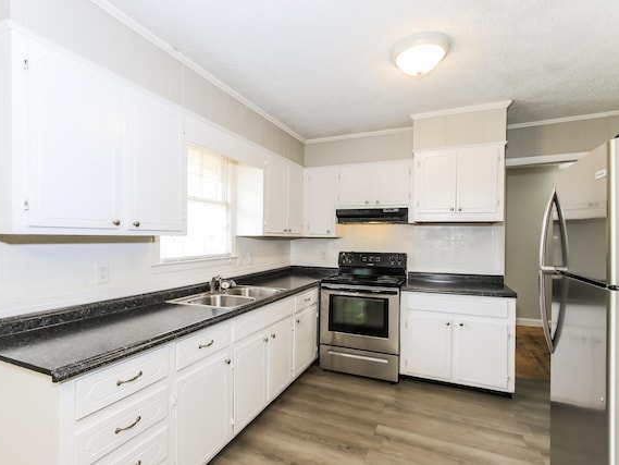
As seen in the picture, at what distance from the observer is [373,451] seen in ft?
7.19

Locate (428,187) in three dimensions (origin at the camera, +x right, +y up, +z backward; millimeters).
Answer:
(1153, 434, -3260)

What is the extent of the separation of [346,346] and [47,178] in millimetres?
2841

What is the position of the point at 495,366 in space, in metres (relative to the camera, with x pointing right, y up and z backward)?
(1.63, -1.17, -2.95)

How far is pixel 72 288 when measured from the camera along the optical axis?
1.73 meters

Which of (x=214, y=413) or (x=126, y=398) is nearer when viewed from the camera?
(x=126, y=398)

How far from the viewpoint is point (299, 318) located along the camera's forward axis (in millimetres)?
3071

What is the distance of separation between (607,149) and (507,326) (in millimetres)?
2133

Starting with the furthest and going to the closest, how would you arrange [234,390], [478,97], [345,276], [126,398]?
[345,276] > [478,97] > [234,390] > [126,398]

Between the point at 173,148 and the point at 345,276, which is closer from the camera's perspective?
the point at 173,148

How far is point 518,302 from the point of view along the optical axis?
18.2ft

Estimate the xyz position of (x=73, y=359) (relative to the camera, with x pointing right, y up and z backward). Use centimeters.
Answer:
(-88, -47, -120)

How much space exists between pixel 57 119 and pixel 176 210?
2.62ft

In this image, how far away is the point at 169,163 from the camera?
200 centimetres

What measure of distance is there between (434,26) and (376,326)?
8.15 feet

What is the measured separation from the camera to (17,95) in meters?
1.27

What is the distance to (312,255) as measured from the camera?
4242mm

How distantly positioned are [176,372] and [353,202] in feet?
8.79

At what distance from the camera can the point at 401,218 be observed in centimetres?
348

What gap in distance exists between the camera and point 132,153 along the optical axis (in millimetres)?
1756

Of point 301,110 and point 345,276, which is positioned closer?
point 301,110

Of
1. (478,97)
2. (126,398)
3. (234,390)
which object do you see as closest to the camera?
(126,398)

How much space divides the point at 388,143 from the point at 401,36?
70.9 inches
